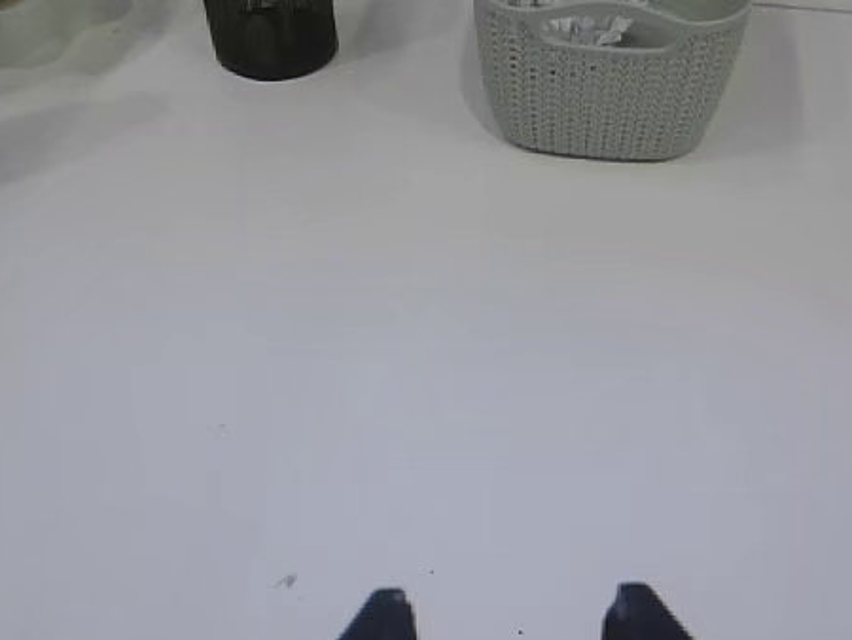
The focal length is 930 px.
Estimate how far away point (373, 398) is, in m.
0.428
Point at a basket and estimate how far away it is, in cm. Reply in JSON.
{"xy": [614, 86], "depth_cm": 49.6}
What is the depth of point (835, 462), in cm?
40.9
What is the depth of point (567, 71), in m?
0.491
